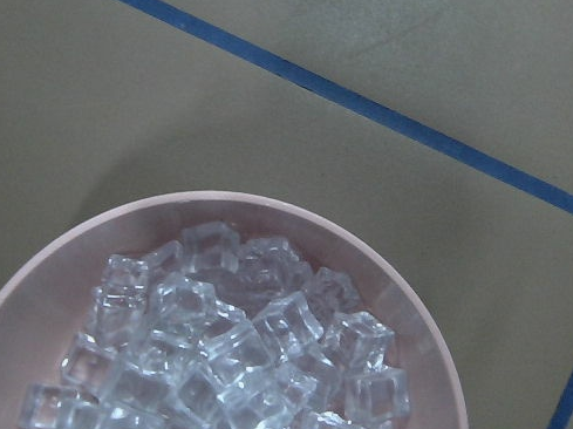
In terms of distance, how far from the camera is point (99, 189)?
0.992ft

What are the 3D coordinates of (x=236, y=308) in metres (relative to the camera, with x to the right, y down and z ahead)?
(-0.024, 0.044, 0.254)

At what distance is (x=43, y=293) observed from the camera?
0.225 metres

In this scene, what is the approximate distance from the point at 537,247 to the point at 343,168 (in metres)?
0.121

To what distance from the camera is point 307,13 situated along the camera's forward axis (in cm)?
30.9

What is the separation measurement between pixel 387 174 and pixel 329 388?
12.5 centimetres

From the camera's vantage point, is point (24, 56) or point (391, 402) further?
point (24, 56)

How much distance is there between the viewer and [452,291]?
31.4 centimetres

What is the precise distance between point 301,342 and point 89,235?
0.352ft

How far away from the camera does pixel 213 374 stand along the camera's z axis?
0.247 meters

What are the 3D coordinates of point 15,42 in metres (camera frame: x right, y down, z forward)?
(-0.153, -0.097, 0.299)

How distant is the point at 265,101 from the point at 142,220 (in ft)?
0.387

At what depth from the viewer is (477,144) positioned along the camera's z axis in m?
0.315

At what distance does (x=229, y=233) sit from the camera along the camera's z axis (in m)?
0.254

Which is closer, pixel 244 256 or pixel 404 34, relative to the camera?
pixel 244 256

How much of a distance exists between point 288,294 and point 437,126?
0.446 feet

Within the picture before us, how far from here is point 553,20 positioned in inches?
12.51

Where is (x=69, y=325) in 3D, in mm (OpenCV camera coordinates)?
(-105, 54, 262)

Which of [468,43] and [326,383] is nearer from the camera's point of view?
[326,383]

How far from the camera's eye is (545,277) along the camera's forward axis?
31.7 centimetres

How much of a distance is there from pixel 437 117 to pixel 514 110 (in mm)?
46
